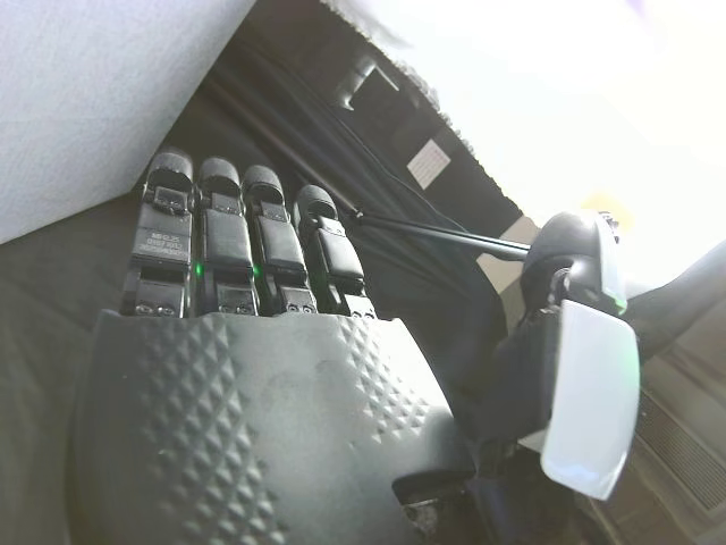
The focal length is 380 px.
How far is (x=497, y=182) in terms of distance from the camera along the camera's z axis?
605 millimetres

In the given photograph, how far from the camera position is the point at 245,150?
26.58 inches

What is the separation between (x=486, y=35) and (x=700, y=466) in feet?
5.883

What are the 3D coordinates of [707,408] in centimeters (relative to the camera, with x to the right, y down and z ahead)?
(134.4, 43.9, 147.9)

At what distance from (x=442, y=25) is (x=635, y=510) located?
1.929 m

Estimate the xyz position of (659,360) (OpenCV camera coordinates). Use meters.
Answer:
(1.221, 0.261, 1.589)

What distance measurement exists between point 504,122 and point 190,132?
1.629 feet

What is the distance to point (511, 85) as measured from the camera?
538 mm

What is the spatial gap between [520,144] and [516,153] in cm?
1.4

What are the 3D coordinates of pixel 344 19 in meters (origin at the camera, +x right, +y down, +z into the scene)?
(-0.042, -0.381, 0.506)

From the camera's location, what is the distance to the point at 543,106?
546mm

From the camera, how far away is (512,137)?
0.570 metres

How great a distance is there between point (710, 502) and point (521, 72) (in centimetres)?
178.3

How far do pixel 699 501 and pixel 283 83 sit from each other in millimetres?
2029

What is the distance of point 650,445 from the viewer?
1.549 meters

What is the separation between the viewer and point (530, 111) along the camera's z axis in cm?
55.2

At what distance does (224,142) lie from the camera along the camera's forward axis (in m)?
0.647

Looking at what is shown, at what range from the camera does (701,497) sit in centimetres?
141.8
